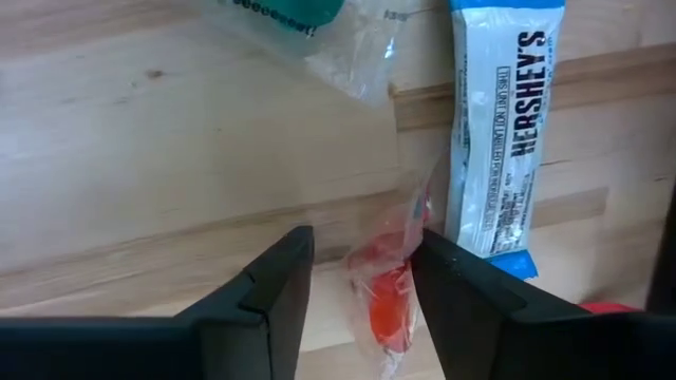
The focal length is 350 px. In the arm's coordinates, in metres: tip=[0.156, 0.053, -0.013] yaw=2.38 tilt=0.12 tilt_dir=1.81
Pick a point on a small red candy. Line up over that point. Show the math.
Small red candy: at (386, 298)
Where the gripper would land: (369, 246)
Error right in the image ≈ 0.004 m
Error up in the image ≈ -0.014 m
Image right, in the arm's axes = (cos(yaw), sin(yaw)) = (cos(2.38), sin(2.38)) = (-0.724, 0.690)
Image up, in the arm's axes = (-sin(yaw), cos(yaw)) = (-0.690, -0.724)
Move = error right × image right + error up × image up = 0.004 × (-0.724, 0.690) + (-0.014) × (-0.690, -0.724) = (0.007, 0.013) m
Target = tip + move = (0.156, 0.053) + (0.007, 0.013) = (0.163, 0.066) m
Distance to move = √(0.007² + 0.013²) = 0.015 m
Lined up before the move (within 0.02 m)? 0.015 < 0.02, so yes
